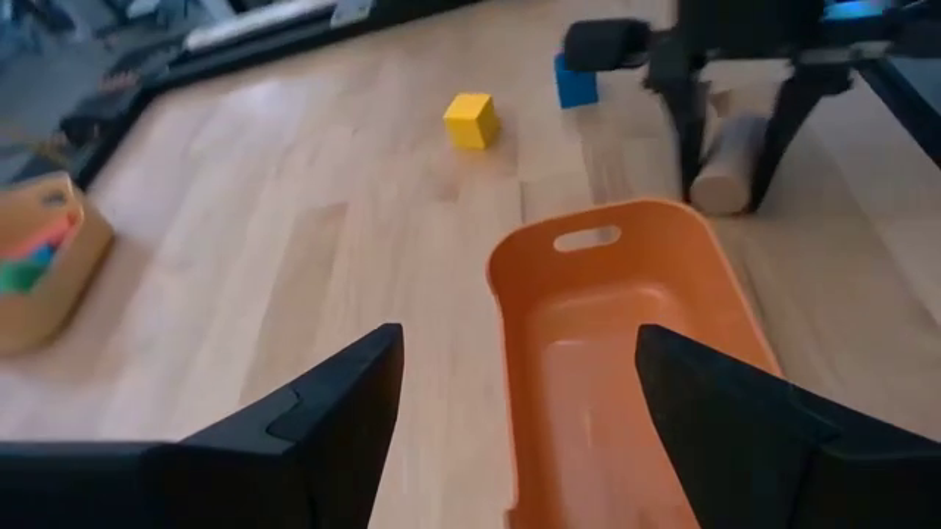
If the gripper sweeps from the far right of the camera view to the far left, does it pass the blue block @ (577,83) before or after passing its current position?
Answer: Before
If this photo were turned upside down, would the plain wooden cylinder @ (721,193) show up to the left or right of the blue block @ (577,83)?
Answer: Left
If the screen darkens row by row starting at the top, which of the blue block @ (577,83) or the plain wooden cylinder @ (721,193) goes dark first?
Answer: The blue block
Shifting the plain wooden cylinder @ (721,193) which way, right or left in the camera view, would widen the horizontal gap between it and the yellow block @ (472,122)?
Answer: Right
